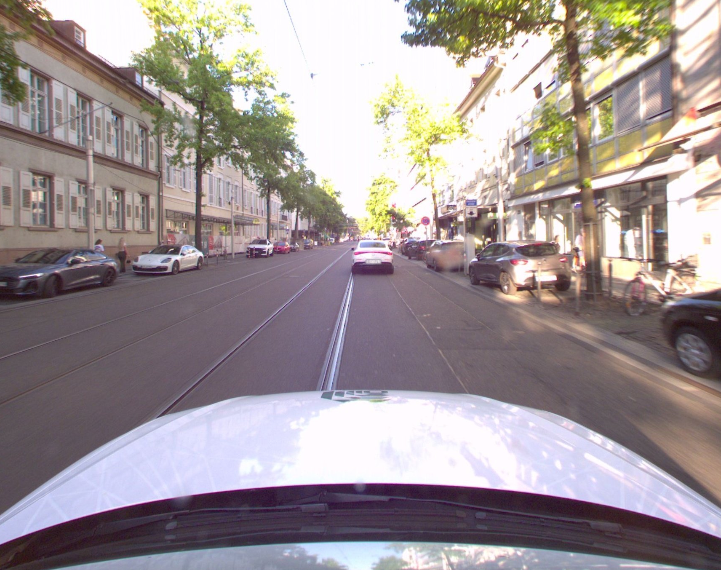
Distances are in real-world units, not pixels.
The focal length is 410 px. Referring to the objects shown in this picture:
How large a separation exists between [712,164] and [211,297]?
1323 centimetres

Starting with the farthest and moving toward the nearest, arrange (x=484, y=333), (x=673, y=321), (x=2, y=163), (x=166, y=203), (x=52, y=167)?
(x=166, y=203)
(x=52, y=167)
(x=2, y=163)
(x=484, y=333)
(x=673, y=321)

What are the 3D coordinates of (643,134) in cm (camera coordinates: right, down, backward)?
(861, -456, -1225)

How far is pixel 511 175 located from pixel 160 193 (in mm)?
23509

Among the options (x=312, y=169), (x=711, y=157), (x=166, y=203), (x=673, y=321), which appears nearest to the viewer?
(x=673, y=321)

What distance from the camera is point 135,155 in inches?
981

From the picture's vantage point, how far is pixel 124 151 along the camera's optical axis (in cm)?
2371

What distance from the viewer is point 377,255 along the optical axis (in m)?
16.6

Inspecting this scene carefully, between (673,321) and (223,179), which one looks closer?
(673,321)

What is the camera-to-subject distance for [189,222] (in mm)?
33324

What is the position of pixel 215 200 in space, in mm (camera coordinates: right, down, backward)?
(-14359, -8275, -39197)

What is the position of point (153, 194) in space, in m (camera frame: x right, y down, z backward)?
(-14.43, -6.23, -27.39)

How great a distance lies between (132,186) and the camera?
24825 millimetres

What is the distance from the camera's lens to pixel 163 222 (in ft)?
94.6

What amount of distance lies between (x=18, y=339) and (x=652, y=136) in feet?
52.7

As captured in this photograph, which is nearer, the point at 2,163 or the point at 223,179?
the point at 2,163

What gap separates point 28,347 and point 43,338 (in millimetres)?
621

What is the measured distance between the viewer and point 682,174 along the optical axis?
1096cm

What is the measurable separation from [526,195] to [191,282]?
16.2 m

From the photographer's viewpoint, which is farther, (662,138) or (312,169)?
(312,169)

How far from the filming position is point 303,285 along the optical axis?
1349 centimetres

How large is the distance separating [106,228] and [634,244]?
2513 centimetres

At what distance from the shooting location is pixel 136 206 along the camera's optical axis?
25.2m
